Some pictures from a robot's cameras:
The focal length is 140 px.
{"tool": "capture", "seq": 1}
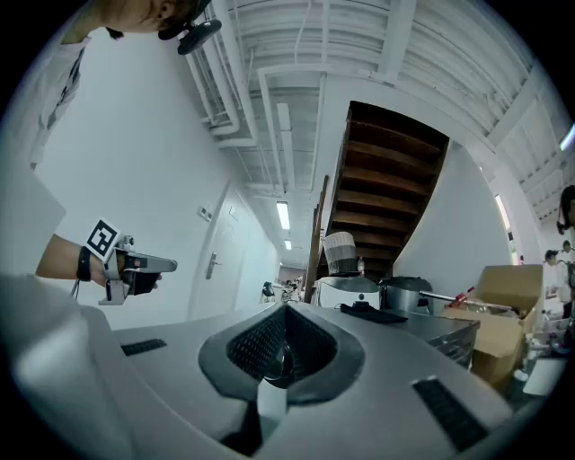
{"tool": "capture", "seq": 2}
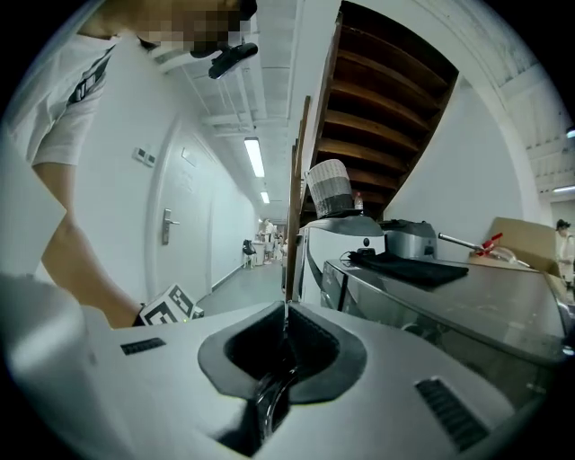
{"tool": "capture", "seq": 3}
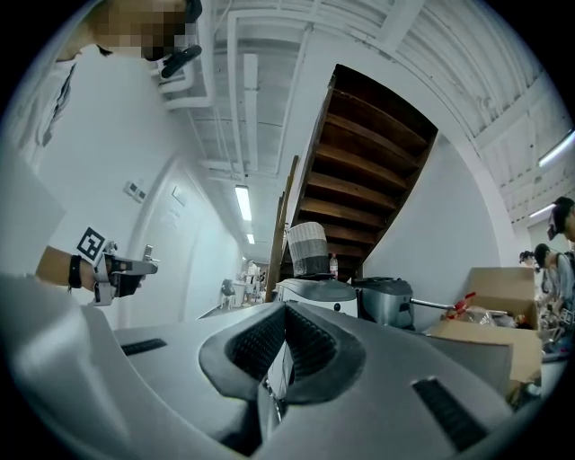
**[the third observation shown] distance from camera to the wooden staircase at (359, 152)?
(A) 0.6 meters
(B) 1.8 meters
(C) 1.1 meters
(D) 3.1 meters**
(C) 1.1 meters

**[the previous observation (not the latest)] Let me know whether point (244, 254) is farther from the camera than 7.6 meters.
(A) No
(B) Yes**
(A) No

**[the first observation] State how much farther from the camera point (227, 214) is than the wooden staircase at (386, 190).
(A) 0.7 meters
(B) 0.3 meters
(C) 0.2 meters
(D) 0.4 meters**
(D) 0.4 meters

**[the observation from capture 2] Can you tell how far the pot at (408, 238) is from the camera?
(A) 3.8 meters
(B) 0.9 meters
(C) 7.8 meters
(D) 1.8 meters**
(B) 0.9 meters

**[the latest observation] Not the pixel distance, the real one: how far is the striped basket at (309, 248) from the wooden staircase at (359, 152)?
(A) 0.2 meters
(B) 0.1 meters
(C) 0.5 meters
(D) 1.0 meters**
(D) 1.0 meters

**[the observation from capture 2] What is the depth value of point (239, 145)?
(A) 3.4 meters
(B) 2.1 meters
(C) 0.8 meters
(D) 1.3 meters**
(B) 2.1 meters

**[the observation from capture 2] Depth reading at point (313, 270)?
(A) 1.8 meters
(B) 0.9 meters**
(B) 0.9 meters

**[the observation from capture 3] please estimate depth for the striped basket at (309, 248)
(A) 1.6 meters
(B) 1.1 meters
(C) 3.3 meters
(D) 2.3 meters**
(B) 1.1 meters

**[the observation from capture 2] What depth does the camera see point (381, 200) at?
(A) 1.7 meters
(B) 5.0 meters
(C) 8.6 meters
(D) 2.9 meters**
(A) 1.7 meters

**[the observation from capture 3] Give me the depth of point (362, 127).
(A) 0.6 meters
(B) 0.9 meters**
(B) 0.9 meters

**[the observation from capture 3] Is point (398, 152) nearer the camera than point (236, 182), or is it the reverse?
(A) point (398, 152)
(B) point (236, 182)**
(A) point (398, 152)

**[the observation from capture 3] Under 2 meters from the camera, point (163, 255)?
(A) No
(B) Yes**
(B) Yes

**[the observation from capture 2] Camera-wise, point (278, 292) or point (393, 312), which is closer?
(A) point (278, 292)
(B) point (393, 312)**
(B) point (393, 312)

